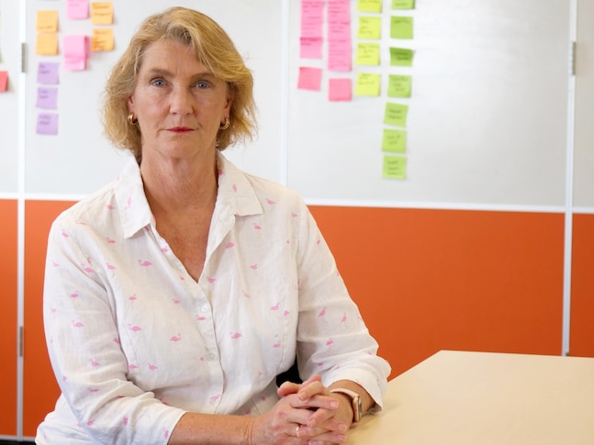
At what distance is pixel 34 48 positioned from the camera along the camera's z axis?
11.8ft

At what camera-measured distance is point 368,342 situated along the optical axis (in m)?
1.82

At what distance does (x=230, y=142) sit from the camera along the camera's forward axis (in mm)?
2039

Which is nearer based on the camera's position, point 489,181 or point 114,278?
point 114,278

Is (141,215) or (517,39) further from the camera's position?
(517,39)

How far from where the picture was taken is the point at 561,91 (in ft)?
10.7

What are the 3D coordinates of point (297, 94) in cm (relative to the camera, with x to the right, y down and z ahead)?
(0, -49, 344)

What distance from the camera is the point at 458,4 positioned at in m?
3.32

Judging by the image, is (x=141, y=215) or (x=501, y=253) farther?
(x=501, y=253)

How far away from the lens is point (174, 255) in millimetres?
1730

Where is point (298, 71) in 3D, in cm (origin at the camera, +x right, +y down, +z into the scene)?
(1, -57, 343)

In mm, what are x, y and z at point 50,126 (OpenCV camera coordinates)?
(-972, -380, 3606)

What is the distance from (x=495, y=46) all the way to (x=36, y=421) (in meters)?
2.31

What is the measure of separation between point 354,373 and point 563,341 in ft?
6.11

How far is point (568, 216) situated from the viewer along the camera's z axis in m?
3.27

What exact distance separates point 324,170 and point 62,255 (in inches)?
74.0

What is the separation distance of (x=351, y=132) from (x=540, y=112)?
2.28 feet

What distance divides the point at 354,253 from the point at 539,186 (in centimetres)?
72

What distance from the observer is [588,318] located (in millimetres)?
3292

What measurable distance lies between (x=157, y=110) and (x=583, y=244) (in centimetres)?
200

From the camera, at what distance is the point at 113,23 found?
140 inches
